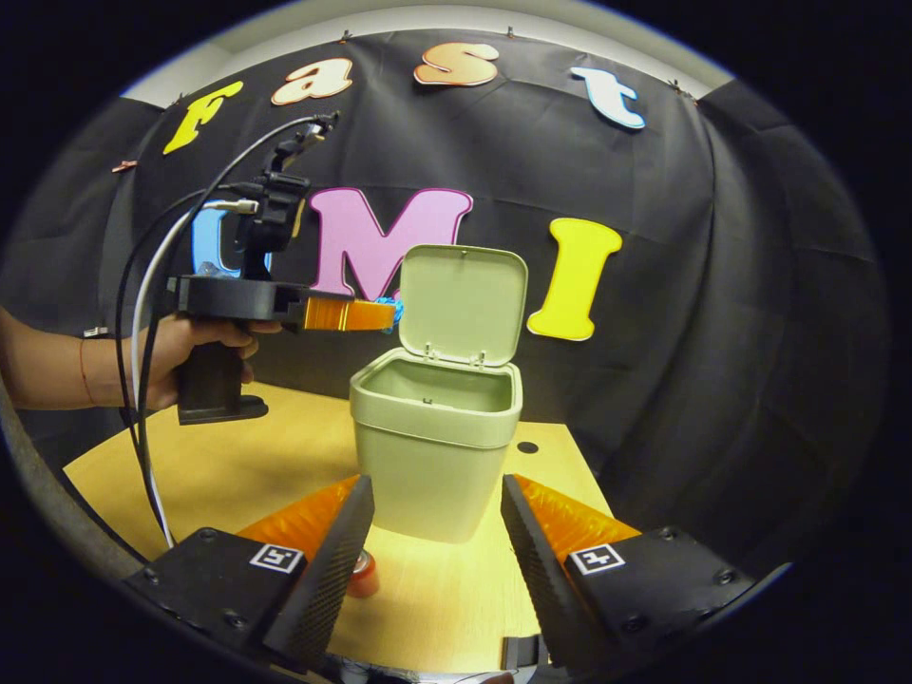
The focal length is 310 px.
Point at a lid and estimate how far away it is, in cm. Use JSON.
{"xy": [461, 281], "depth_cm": 43.4}
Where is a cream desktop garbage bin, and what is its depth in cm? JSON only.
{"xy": [435, 392], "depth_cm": 51.8}
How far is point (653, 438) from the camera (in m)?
0.622
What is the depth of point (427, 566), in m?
0.317
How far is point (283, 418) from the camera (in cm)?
67.4
